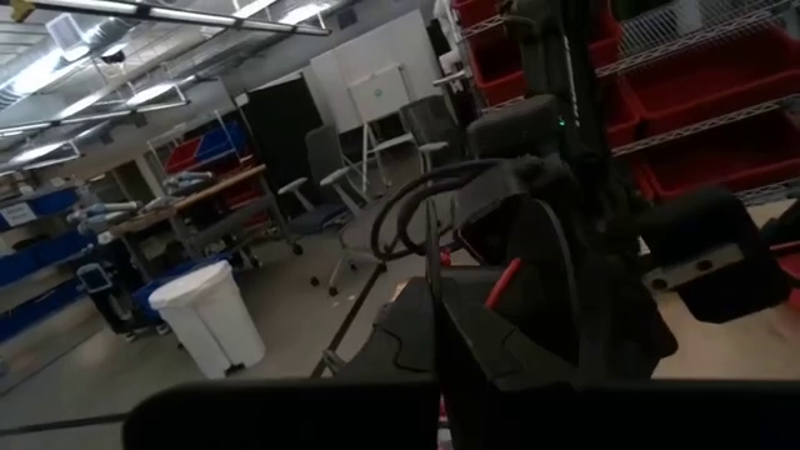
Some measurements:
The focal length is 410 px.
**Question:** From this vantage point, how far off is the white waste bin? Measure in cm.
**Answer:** 227 centimetres

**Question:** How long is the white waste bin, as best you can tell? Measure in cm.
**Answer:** 62 centimetres

